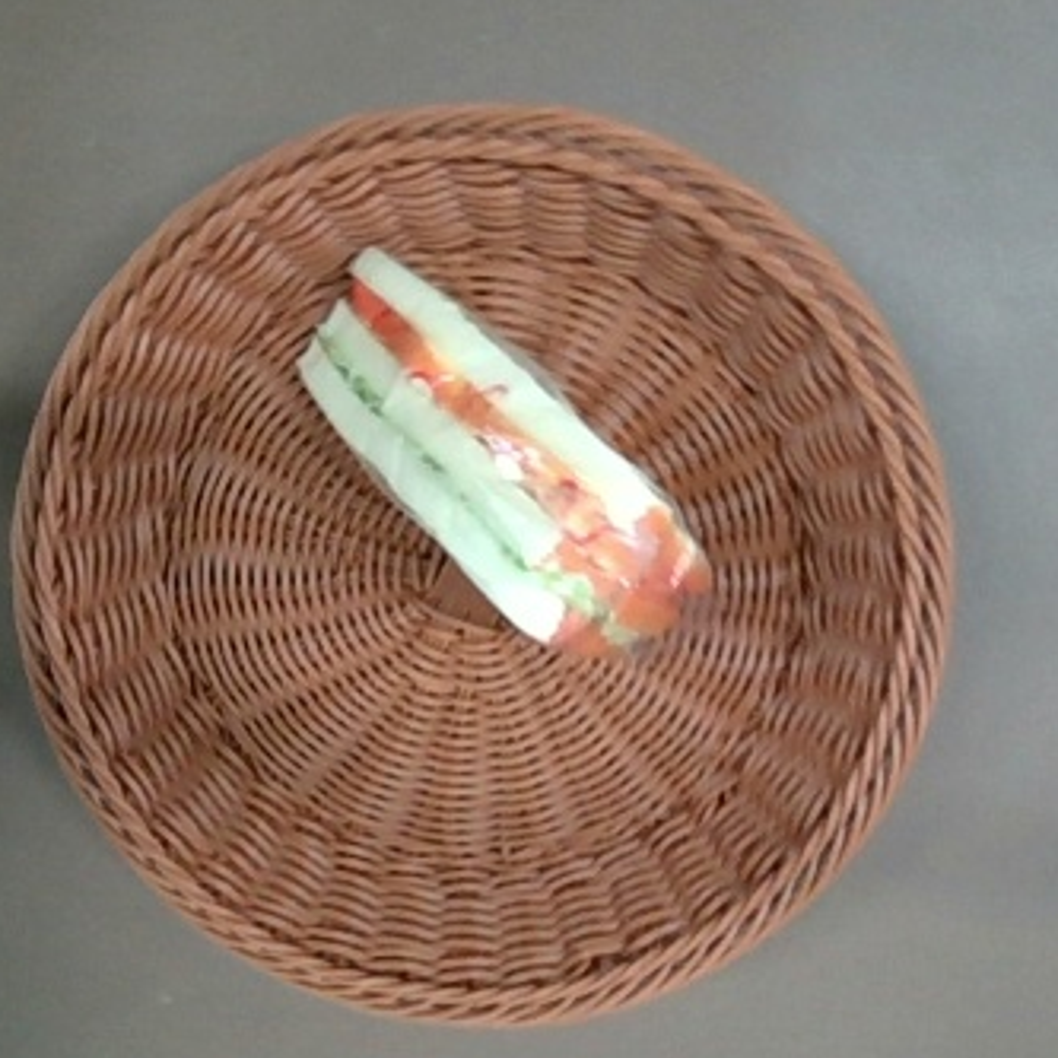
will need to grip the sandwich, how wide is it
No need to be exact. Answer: About 5 centimetres.
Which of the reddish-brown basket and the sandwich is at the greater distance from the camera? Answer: The reddish-brown basket is further.
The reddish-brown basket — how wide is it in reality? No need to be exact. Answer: 29 centimetres, roughly.
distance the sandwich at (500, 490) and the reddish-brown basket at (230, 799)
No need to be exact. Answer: Approximately 18 centimetres.
